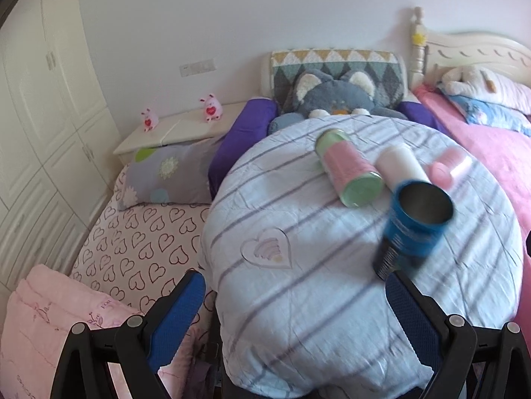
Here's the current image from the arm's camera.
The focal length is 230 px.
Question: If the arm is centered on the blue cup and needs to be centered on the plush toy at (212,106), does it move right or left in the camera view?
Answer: Left.

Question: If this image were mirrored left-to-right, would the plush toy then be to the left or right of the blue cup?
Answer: Right.

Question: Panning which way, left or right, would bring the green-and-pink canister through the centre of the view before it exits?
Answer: Right.

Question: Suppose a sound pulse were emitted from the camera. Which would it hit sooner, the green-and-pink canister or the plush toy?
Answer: The green-and-pink canister.

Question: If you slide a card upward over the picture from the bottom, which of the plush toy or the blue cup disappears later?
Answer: The plush toy.

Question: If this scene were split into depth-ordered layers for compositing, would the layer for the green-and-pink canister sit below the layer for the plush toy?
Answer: No.

